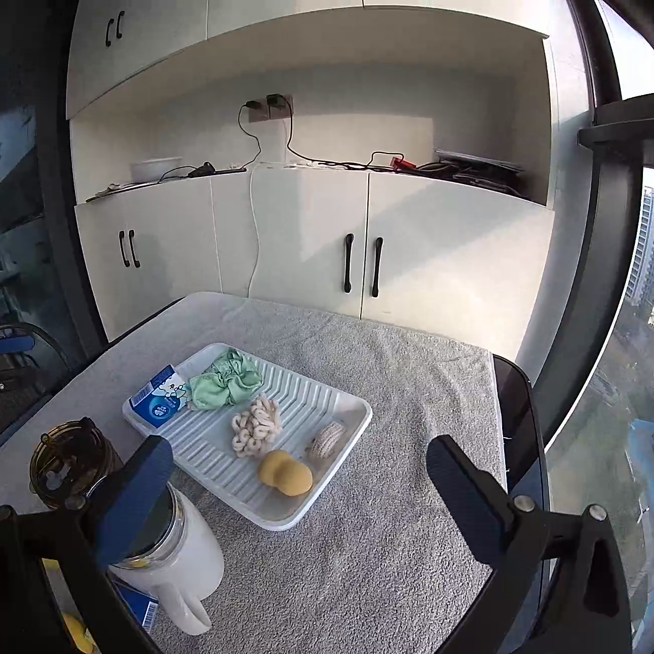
Not the length, the width: how wide is the green scrunchie?
[A] 0.04 metres [B] 0.03 metres [C] 0.06 metres

C

Depth to the green scrunchie, please.
[A] 0.39 metres [B] 1.59 metres [C] 1.00 metres [D] 0.63 metres

A

So how far is the tan gourd-shaped sponge at (x=278, y=471) from the grey towel at (x=377, y=571)?
[A] 0.02 metres [B] 0.03 metres [C] 0.14 metres [D] 0.07 metres

C

